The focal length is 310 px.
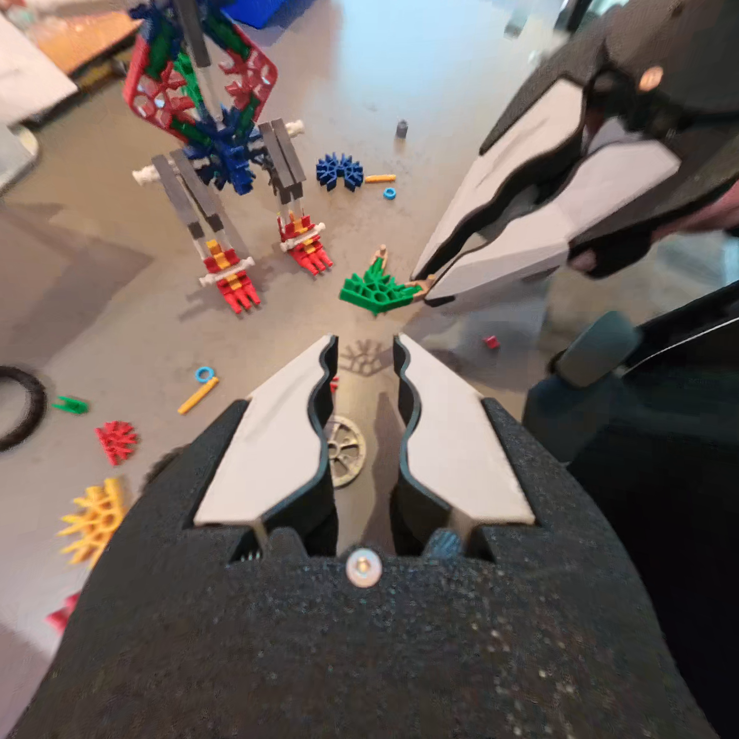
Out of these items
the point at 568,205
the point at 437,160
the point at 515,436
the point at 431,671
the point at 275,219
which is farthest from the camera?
the point at 437,160

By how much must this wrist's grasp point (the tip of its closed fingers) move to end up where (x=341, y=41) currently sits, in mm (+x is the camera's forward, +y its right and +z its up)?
(166, -28, 320)

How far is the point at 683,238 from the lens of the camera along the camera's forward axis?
1799 millimetres

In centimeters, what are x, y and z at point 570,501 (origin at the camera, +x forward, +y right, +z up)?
(6.6, 4.3, -2.8)

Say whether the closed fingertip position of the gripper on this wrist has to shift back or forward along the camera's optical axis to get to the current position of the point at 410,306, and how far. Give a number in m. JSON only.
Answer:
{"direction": "forward", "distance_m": 0.065}

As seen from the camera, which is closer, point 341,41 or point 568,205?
point 568,205

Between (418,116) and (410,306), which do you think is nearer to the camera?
(410,306)

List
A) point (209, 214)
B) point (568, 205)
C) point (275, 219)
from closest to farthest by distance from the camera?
point (568, 205)
point (209, 214)
point (275, 219)

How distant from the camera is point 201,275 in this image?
203 mm

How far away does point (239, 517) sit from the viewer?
6.3 centimetres

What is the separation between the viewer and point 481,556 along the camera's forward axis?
6.0 centimetres

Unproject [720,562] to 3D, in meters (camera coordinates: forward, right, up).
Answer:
(0.138, 0.156, -0.086)

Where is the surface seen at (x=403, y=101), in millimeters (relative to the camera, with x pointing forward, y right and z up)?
(297, 32, 257)

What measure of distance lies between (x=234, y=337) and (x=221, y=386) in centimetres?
3.2

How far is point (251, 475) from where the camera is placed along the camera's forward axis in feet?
0.23

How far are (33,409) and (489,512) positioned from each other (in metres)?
0.21

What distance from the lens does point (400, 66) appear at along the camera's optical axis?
12.44 inches

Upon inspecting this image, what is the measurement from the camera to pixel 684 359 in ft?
1.98

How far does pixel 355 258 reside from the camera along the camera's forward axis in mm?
225

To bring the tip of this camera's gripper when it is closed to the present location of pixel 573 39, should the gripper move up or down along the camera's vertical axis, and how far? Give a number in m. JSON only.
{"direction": "up", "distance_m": 0.127}

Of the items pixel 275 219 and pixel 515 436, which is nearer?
pixel 515 436

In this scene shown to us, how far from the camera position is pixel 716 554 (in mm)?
140

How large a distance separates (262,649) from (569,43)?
226 millimetres

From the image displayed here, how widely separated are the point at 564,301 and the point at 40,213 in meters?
1.79

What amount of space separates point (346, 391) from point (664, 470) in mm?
196

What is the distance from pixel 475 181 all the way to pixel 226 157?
119mm

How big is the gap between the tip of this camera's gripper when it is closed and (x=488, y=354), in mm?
102
